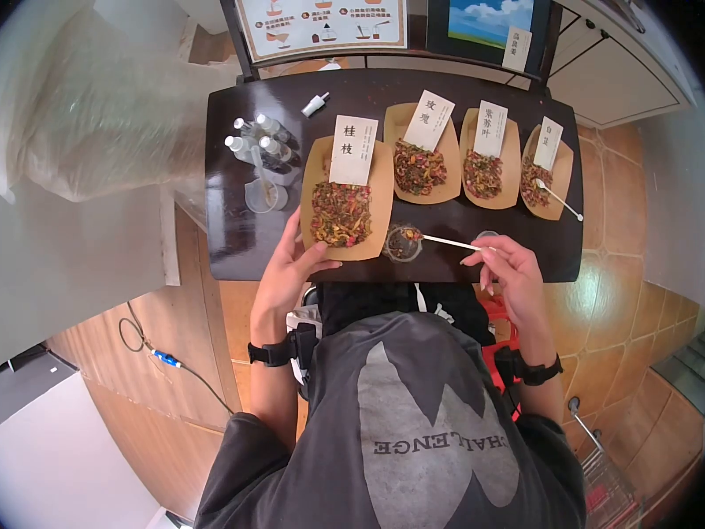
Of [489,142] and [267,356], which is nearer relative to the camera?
[267,356]

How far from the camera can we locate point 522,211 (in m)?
0.414

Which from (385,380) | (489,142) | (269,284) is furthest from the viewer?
(489,142)

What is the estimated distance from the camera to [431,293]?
0.489 metres

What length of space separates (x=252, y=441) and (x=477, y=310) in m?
0.470

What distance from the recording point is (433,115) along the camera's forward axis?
379 mm

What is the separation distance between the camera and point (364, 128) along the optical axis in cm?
32.2

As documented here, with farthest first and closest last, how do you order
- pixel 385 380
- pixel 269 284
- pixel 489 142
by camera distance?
pixel 489 142 → pixel 269 284 → pixel 385 380

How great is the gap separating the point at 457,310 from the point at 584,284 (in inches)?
42.30

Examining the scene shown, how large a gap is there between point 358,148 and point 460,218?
283 mm

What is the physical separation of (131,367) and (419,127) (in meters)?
2.028

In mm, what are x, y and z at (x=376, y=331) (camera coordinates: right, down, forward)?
(36, 98, 389)

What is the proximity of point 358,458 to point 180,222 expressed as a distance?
122.1 cm

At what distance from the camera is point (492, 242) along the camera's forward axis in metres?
0.307

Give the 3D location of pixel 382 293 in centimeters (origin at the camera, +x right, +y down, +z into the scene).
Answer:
(5.2, 5.1, 47.6)

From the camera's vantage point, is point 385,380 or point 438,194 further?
point 438,194

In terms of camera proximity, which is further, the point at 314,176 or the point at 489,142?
the point at 489,142

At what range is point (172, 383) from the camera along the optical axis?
1.250 metres

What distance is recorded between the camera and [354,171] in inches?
14.22

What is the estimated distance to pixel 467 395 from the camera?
0.268 meters

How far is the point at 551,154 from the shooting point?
1.245 ft

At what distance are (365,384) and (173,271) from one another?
47.39 inches

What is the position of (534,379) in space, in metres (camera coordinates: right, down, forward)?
(0.253, 0.152, 0.283)
